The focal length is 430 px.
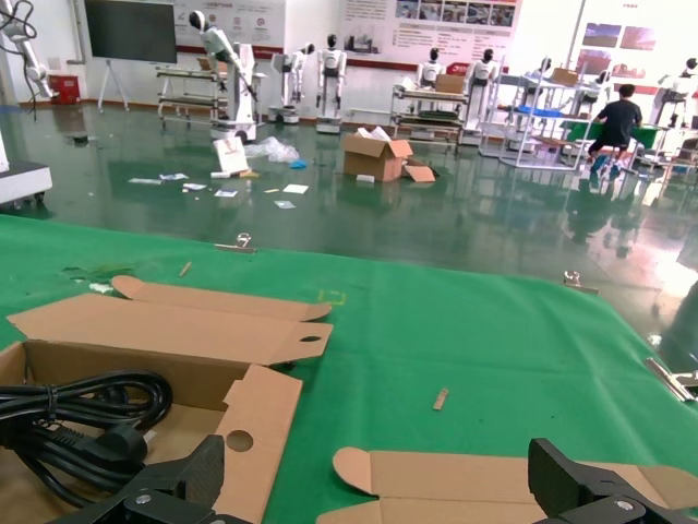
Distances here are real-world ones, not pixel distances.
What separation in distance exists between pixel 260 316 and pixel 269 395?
222 mm

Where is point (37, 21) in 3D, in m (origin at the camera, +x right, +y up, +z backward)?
(-3.943, 3.061, -5.317)

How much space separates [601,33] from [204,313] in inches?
239.34

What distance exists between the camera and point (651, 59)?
4.91 meters

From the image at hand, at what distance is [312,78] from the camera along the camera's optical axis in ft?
19.37

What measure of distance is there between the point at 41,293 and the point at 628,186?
5658mm

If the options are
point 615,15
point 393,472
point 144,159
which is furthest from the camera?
point 615,15

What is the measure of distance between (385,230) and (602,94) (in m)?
3.55

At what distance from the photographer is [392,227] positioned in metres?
3.25

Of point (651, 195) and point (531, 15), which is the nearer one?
point (651, 195)

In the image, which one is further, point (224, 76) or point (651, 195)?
point (224, 76)

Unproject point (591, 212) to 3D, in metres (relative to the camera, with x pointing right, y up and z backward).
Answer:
(2.226, 0.487, -3.930)

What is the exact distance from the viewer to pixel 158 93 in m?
5.89

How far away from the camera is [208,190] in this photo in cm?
363.6

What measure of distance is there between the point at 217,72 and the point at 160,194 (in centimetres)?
241.0

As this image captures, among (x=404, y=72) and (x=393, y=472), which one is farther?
(x=404, y=72)

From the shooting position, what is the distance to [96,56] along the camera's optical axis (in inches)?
222.88

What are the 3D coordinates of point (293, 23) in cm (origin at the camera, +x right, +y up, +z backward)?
(-76.5, 321.8, -565.7)

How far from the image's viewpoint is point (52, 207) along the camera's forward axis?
301.0 cm

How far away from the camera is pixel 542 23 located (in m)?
5.12

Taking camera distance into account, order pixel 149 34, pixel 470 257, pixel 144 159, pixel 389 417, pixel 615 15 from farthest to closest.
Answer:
pixel 149 34 > pixel 615 15 > pixel 144 159 > pixel 470 257 > pixel 389 417

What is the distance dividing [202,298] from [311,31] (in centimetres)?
599.1

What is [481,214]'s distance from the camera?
11.977 feet
